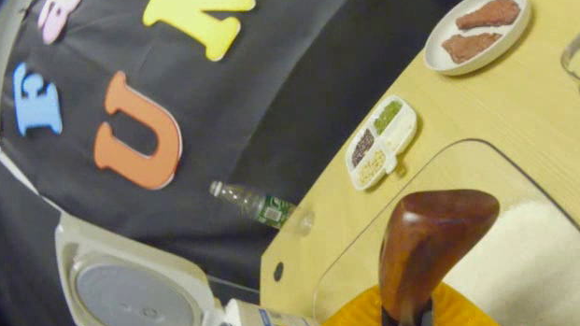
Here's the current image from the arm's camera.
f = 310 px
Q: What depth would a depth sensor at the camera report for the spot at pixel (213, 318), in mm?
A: Close to 357 millimetres.
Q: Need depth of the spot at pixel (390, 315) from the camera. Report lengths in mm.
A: About 100 millimetres from the camera.
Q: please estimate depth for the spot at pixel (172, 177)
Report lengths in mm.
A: Approximately 838 millimetres.
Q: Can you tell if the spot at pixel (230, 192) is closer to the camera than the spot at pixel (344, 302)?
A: no
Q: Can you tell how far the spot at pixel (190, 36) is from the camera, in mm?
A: Somewhere near 670 millimetres.
